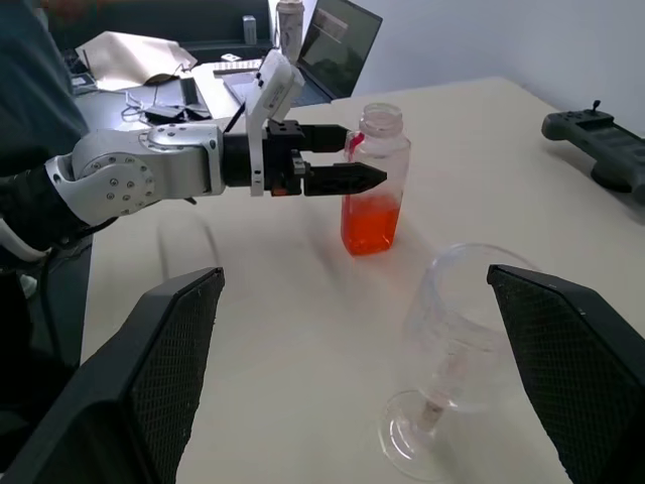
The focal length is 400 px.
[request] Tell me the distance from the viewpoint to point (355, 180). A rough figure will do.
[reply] 14 inches
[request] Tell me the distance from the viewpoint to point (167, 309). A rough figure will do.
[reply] 3 inches
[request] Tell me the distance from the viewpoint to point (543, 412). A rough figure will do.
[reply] 3 inches
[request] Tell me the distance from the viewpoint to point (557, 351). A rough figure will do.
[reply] 3 inches
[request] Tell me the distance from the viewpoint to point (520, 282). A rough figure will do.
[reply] 4 inches
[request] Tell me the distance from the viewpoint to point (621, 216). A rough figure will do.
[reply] 20 inches
